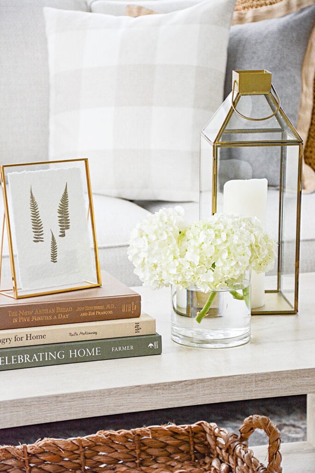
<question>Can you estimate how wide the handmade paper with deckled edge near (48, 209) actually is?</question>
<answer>0.3 feet.</answer>
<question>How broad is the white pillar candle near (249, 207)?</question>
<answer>0.2 feet.</answer>
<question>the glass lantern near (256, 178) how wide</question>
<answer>0.5 feet.</answer>
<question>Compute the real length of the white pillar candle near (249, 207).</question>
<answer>0.6 feet.</answer>
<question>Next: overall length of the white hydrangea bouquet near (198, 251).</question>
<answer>0.6 feet.</answer>
